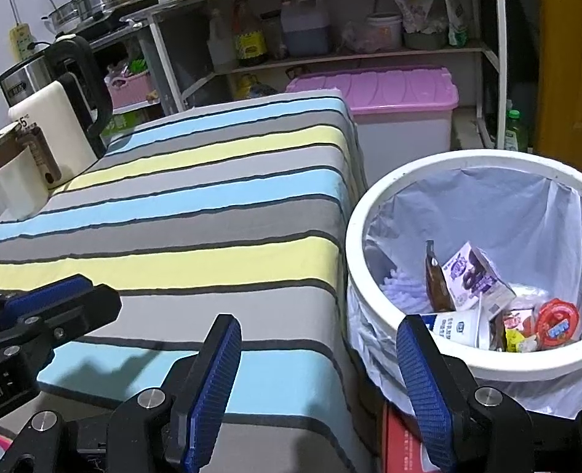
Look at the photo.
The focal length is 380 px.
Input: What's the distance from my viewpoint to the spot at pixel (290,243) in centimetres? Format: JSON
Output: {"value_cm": 30.3}
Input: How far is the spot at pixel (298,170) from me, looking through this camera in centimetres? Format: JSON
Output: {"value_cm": 38.8}
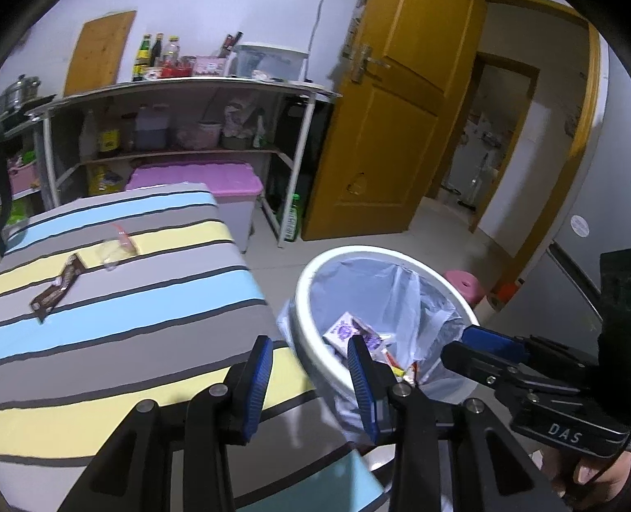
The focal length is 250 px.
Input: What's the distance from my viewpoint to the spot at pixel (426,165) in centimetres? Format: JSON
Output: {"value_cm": 135.9}
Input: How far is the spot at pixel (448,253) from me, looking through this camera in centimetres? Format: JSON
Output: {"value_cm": 164.8}
